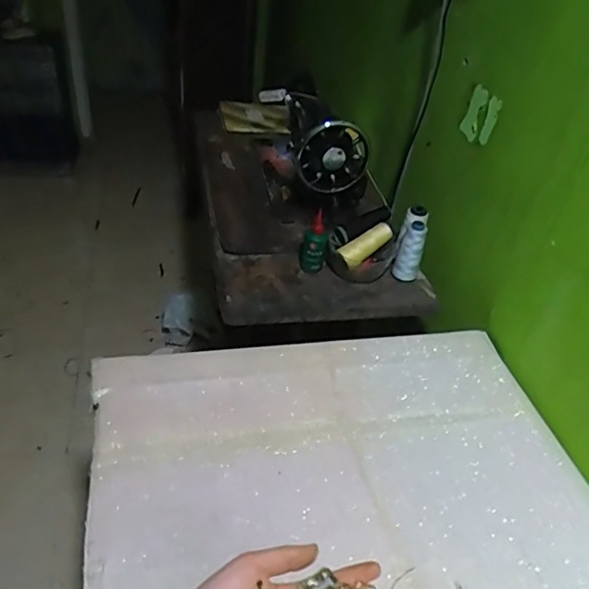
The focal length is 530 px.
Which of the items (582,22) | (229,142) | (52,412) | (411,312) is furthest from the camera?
(52,412)

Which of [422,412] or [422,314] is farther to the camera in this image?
[422,314]

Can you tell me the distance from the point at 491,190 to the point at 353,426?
44.0 centimetres

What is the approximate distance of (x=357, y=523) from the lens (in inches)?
23.81

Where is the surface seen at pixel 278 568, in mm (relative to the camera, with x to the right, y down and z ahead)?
(-12, 197, 381)

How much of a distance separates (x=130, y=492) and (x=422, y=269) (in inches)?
25.57

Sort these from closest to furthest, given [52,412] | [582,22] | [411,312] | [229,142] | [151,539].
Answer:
[151,539]
[582,22]
[411,312]
[229,142]
[52,412]

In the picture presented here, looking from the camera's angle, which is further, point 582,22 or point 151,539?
point 582,22

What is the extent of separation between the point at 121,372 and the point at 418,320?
508 millimetres

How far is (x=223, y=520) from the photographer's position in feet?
1.962

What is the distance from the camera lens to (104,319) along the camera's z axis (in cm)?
176.7

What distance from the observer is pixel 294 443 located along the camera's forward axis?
2.235 feet

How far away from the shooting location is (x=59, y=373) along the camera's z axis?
1618 mm

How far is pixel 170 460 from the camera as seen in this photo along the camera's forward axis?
64.6 cm

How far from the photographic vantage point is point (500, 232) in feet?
2.729

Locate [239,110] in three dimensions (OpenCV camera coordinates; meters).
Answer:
(-0.145, -0.484, 1.393)

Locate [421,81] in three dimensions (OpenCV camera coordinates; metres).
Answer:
(0.234, -0.391, 0.973)

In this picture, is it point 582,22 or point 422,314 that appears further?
point 422,314

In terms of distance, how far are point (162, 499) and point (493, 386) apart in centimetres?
48.3

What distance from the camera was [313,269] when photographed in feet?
3.109

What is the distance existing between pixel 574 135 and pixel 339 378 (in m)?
0.443

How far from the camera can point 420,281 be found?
37.69 inches

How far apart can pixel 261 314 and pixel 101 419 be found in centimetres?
30.5
